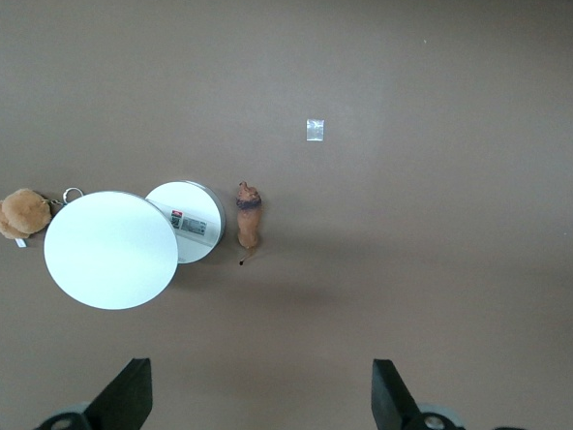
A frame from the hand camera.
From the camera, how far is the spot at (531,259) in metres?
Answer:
0.570
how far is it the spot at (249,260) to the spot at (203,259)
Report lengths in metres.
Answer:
0.069
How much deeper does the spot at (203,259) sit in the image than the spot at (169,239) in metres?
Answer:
0.211
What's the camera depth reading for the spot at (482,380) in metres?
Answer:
0.598
